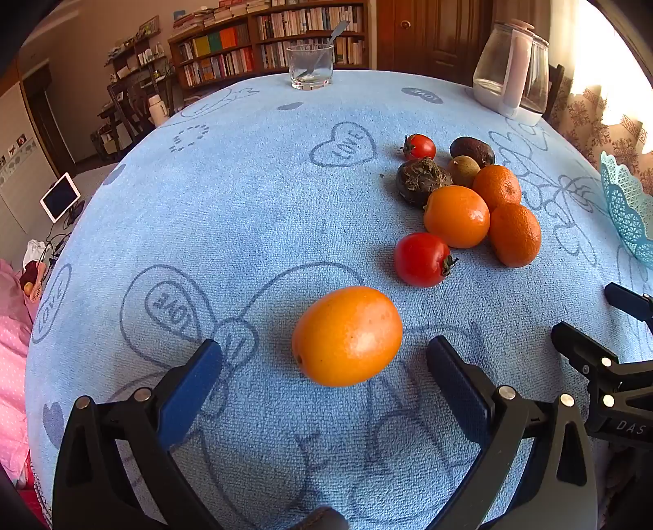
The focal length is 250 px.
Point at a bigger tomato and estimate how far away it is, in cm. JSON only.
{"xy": [422, 259], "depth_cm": 11.1}
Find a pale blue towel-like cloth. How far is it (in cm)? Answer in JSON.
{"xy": [244, 228], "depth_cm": 15.3}
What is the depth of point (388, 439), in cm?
8.2
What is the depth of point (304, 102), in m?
0.27
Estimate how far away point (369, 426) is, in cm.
8.6
